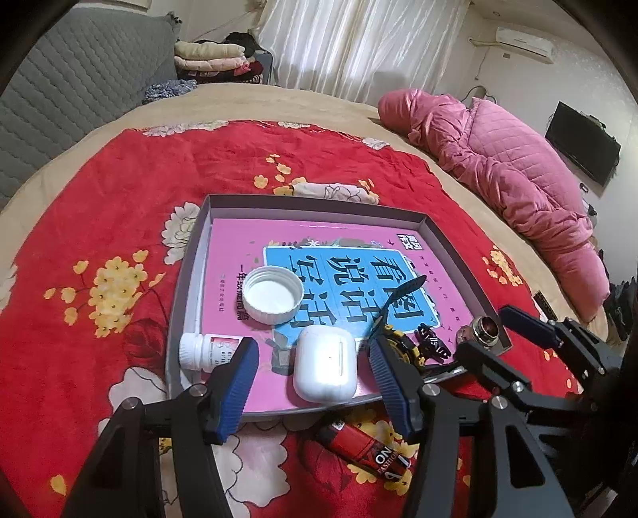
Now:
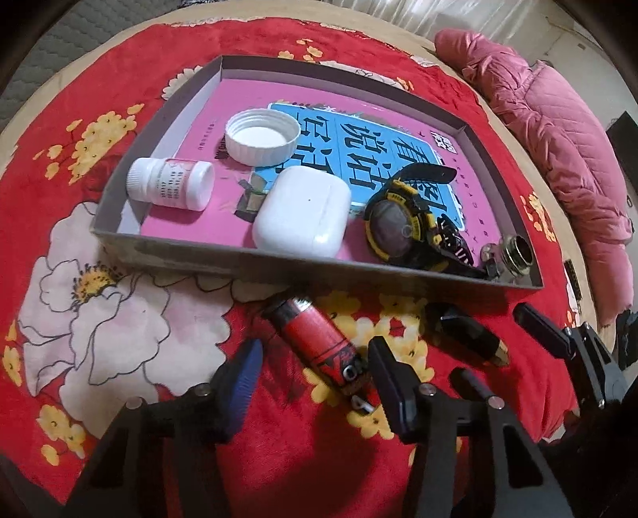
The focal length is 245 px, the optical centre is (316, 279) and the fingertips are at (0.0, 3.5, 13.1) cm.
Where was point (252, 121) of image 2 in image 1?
[259, 278]
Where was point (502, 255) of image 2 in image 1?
[473, 336]
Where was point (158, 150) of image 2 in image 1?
[187, 315]
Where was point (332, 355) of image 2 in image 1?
[366, 452]
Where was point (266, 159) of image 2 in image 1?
[282, 319]
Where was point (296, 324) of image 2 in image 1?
[337, 440]
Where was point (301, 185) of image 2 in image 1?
[320, 346]
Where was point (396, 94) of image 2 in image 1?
[365, 209]
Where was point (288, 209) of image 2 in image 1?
[317, 369]
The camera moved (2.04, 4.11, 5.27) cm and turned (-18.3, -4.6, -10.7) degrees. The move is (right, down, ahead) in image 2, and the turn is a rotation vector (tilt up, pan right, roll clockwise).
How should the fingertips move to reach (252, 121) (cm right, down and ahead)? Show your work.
Same point in image 1: (259, 278)
Lens distortion: too large to triangulate
Depth by eye ~ 14.4 cm
Right of the camera ~ -4.6 cm
Down from the camera ~ -11.3 cm
From the fingertips = (right, down, depth) - fingertips = (-4.6, -11.3, 14.4) - (0.0, 3.5, 13.1) = (-4.6, -14.8, 1.3) cm
If I closed now, would that point be between the fingertips? no
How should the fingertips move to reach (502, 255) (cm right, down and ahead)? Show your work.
Same point in image 1: (473, 336)
Lens distortion: too large to triangulate
Depth by eye ~ 14.7 cm
Right of the camera ~ 14.2 cm
Down from the camera ~ -1.8 cm
From the fingertips = (right, down, depth) - fingertips = (14.2, -1.8, 14.7) - (0.0, 3.5, 13.1) = (14.2, -5.3, 1.6) cm
If I closed now, would that point be between the fingertips? no
